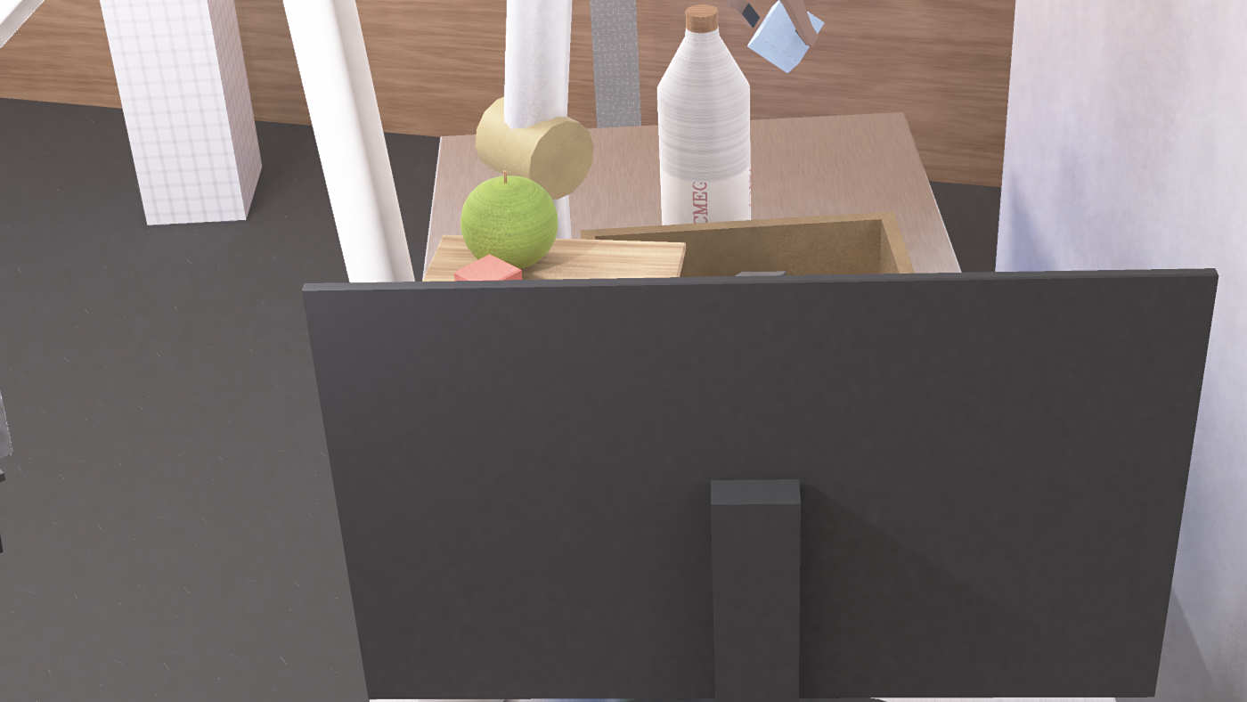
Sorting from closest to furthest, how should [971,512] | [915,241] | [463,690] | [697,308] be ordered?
[697,308]
[971,512]
[463,690]
[915,241]

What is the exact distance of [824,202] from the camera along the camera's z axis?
2.028 m

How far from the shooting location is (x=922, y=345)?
108.9 cm

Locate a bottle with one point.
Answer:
(704, 128)

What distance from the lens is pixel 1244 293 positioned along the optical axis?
1.412 meters

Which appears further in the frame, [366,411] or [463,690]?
[463,690]

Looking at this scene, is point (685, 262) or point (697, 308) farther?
point (685, 262)

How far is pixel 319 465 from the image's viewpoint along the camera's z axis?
3.195 m

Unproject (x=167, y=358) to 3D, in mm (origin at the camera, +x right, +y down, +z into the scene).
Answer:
(-871, 14, 3509)

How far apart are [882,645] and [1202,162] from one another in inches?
21.15

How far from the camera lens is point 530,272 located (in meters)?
1.438

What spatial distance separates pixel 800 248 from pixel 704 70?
0.196m

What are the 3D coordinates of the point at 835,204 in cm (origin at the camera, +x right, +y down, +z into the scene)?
(23.4, -16.1, 202.3)

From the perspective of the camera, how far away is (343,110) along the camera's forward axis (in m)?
1.099

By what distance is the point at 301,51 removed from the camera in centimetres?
108.2

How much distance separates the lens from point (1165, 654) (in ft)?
5.499

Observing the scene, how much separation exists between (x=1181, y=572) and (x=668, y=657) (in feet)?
1.960

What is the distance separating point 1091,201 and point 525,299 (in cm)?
94.2
